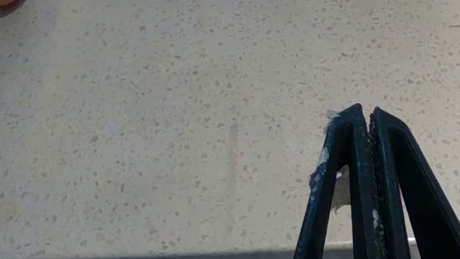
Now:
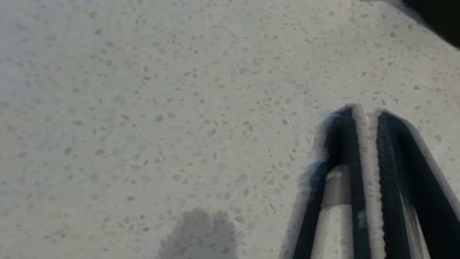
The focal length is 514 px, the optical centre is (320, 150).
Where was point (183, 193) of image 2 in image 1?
out of view
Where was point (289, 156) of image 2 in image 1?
out of view
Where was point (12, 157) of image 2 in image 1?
out of view
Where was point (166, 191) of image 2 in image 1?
out of view
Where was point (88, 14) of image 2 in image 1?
out of view
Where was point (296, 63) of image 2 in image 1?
out of view
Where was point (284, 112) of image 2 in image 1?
out of view
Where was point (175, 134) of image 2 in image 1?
out of view
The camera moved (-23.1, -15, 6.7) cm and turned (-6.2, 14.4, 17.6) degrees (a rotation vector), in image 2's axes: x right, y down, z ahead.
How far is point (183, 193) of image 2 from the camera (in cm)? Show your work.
In image 1: out of view, so can't triangulate
Depth: about 24.5 cm
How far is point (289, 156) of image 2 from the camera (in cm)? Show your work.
In image 1: out of view, so can't triangulate
Depth: about 25.9 cm
